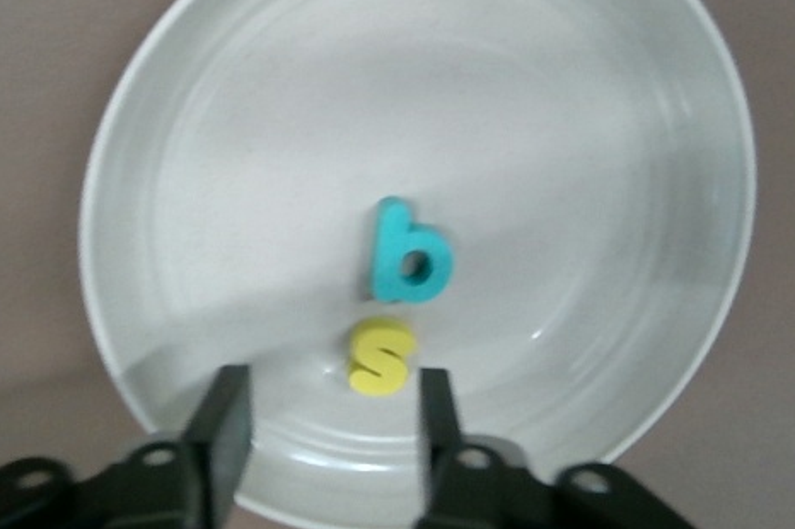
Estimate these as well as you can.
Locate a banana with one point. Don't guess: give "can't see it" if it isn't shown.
can't see it
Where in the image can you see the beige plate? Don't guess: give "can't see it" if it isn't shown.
x=650, y=96
